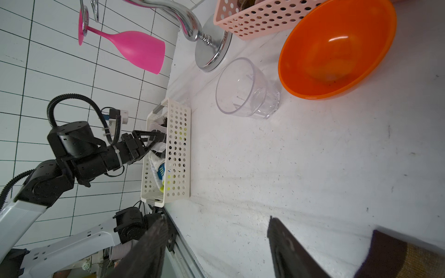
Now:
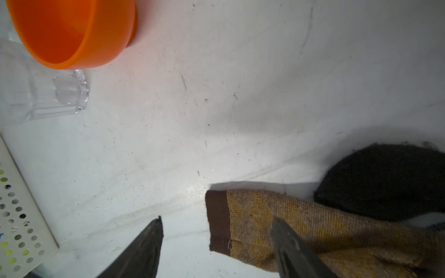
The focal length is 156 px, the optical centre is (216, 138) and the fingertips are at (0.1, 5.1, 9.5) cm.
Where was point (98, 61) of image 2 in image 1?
[325, 100]
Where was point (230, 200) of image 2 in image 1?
[412, 254]
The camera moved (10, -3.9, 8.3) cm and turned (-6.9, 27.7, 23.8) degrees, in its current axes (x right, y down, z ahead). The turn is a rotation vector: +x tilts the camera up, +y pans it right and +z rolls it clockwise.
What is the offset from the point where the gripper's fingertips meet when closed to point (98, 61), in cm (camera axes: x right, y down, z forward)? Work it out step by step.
Match in image 1: (325, 100)
Lens distortion: small
With the camera's turn undone = (325, 100) rotated by (6.9, -27.7, -23.8) degrees = (216, 65)
Disparity in x = 216 - 98 = 118 px
Pixels from centre = 216 - 216 = 0 px
Depth = (focal length × move right - pixels from centre × move ahead) / disparity = (156 × 10 - 0 × 8.3) / 118 = (1560 - 0) / 118 = 1560 / 118 = 13.2 cm
Right of the camera ≈ -10.0 cm
Down from the camera ≈ -6.1 cm
Offset = (right, down, depth) - fingertips = (-10.0, -6.1, 13.2) - (0.1, 5.1, 9.5) = (-10.1, -11.2, 3.7) cm
Between the fingers? no
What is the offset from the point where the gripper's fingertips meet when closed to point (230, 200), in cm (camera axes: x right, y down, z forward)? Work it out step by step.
Match in image 1: (412, 254)
Lens distortion: small
With the camera's turn undone = (412, 254) rotated by (6.9, -27.7, -23.8) degrees = (296, 152)
Disparity in x = 296 - 230 = 66 px
Pixels from centre = 296 - 216 = 80 px
Depth = (focal length × move right - pixels from centre × move ahead) / disparity = (156 × 10 - 80 × 8.3) / 66 = (1560 - 664) / 66 = 896 / 66 = 13.6 cm
Right of the camera ≈ 1.3 cm
Down from the camera ≈ 5.0 cm
Offset = (right, down, depth) - fingertips = (1.3, 5.0, 13.6) - (0.1, 5.1, 9.5) = (1.2, -0.1, 4.1) cm
Between the fingers? no
